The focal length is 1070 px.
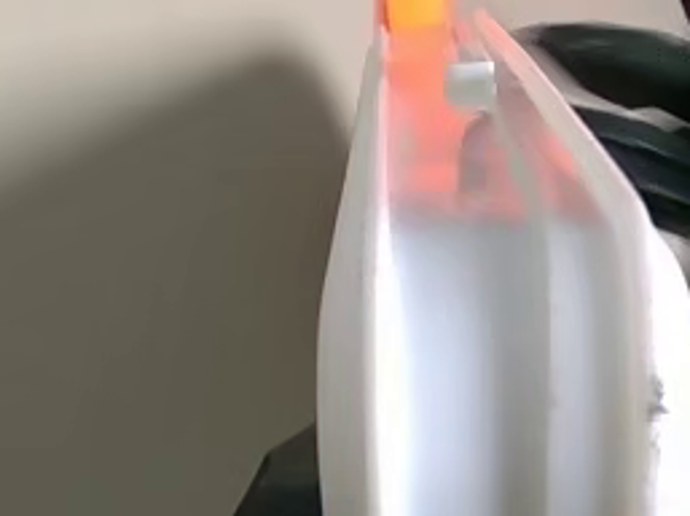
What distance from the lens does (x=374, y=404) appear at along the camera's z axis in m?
0.07

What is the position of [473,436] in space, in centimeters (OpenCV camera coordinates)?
(0.9, 1.2, 7.2)

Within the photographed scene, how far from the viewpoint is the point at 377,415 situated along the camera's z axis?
0.07 meters

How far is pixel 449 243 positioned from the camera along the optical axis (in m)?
0.07

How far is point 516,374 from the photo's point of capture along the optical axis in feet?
0.23

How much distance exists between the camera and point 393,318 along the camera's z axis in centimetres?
7.4

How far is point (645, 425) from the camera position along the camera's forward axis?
0.07m

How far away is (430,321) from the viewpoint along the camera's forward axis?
74 mm

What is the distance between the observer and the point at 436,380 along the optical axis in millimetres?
73

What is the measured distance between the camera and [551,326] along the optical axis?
71 millimetres
